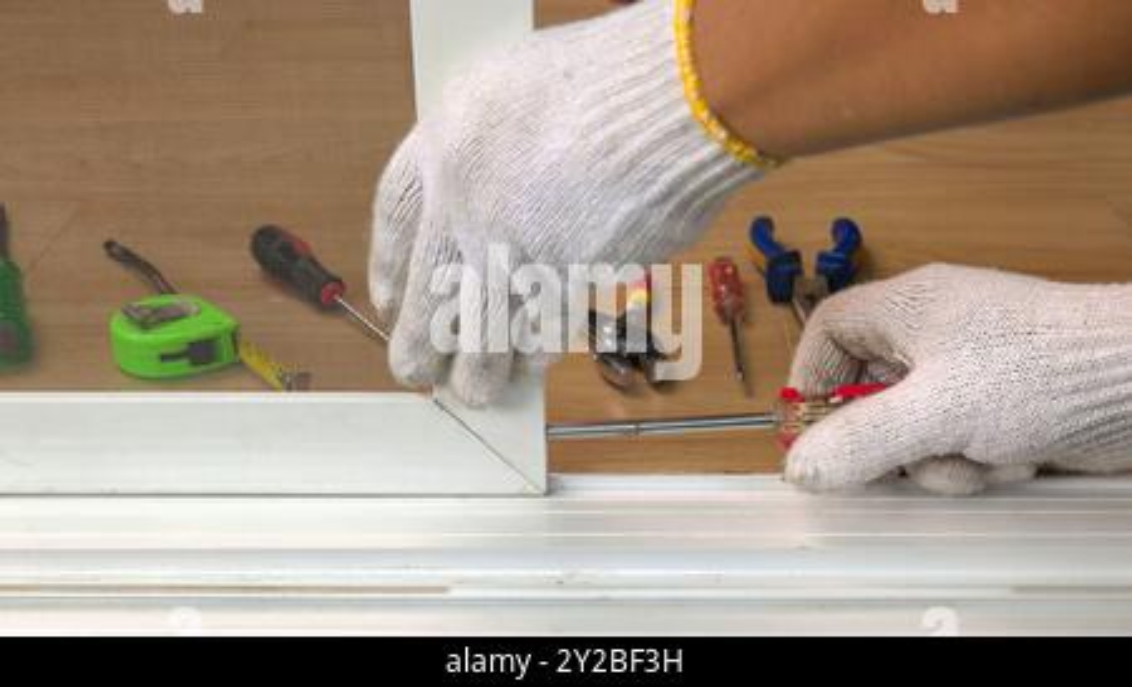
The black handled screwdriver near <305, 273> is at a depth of 90.7 cm.
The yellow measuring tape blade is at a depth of 92.4 cm.
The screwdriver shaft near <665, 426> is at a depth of 104.6 cm.
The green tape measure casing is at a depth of 91.1 cm.
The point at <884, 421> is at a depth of 88.8 cm.
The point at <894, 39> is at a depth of 71.1 cm.
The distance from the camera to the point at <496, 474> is 92.9 cm.
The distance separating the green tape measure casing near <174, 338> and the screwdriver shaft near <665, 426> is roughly 31.0 cm.
